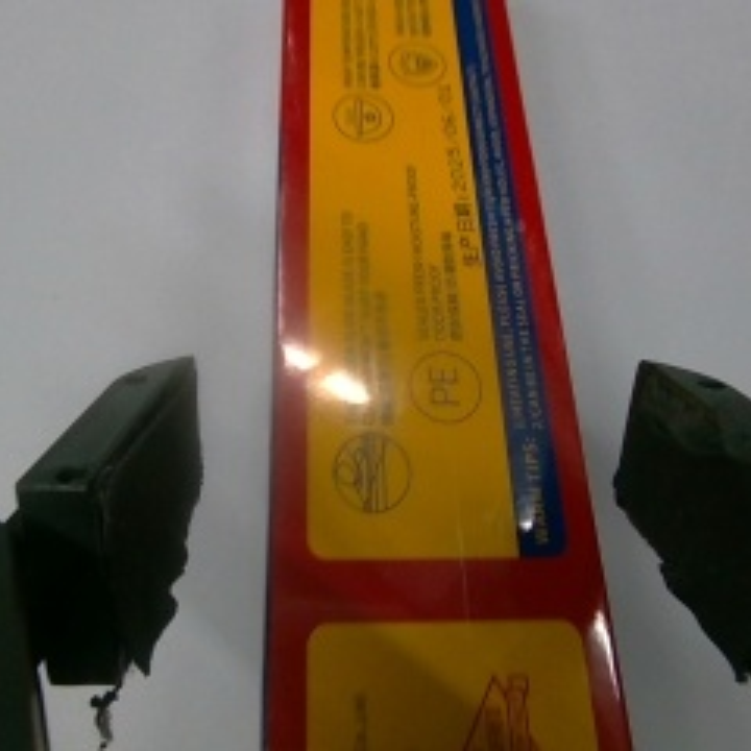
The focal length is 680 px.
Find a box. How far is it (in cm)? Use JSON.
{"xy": [439, 636], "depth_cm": 10.2}
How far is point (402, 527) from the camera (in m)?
0.11
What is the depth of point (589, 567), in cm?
10.5
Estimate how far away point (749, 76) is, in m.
0.22
